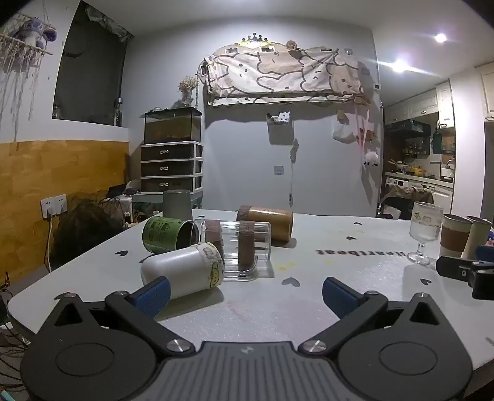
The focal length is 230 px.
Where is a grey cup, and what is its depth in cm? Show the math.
Pixel: (177, 201)
Opposite edges: (162, 205), (190, 204)
Apparent size = sqrt((190 - 162)**2 + (205 - 204)**2) = 28 px
Real size ~ 6.2 cm
Depth = focal length * real size / apparent size = 230 * 6.2 / 28 = 50.9 cm
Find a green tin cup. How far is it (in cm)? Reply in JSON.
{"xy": [168, 234], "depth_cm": 38.0}
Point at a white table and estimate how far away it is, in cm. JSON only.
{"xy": [278, 305], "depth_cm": 28.6}
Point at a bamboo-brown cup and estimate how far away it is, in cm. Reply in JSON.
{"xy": [280, 225], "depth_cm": 49.3}
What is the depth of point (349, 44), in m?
1.049
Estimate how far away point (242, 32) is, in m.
1.116
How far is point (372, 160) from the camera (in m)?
1.219
